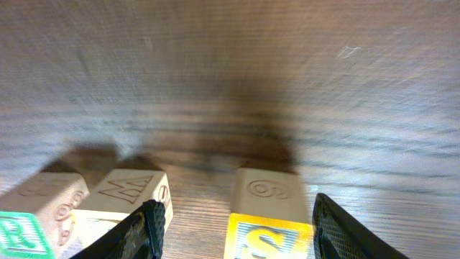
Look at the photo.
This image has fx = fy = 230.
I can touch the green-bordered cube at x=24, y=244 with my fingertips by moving 9.6 cm left, 2.4 cm down and 0.3 cm forward.
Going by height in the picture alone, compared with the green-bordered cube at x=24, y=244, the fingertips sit higher.
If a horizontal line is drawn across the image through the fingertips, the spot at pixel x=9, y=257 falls below it.
